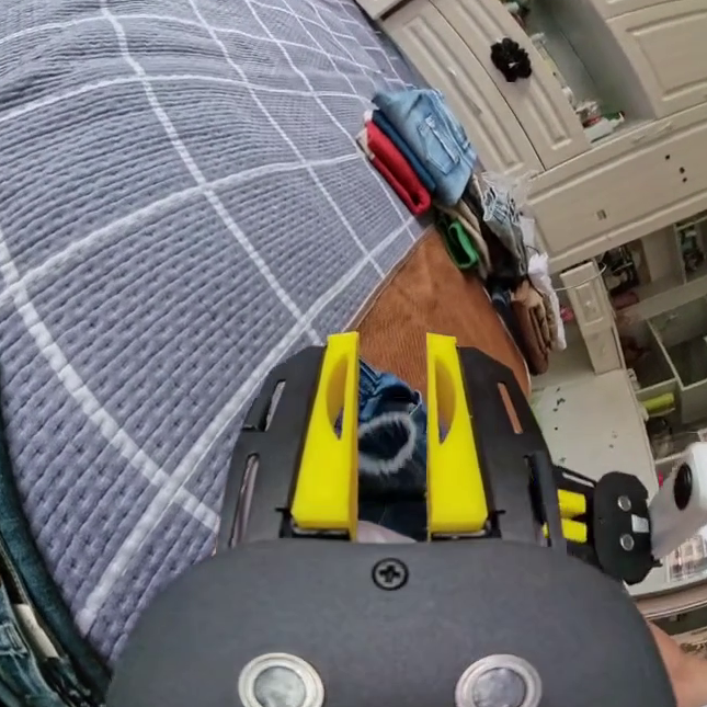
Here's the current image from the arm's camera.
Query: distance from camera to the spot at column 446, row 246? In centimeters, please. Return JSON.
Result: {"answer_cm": 89.1}
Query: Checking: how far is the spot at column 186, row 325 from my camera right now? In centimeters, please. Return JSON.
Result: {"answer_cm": 28.5}
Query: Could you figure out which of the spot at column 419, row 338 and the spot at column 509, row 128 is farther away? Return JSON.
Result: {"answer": "spot at column 509, row 128"}
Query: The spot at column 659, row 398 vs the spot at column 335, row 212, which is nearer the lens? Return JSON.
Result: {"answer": "spot at column 335, row 212"}
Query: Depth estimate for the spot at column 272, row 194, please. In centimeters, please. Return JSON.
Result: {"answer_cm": 42.2}
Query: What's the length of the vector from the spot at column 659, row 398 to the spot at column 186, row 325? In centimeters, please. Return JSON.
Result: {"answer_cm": 307.5}
